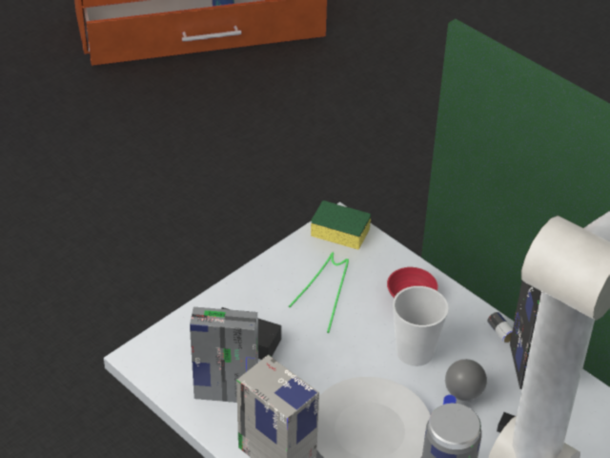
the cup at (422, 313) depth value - 6.9 feet
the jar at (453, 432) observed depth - 6.0 feet
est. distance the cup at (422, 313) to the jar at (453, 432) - 1.1 feet
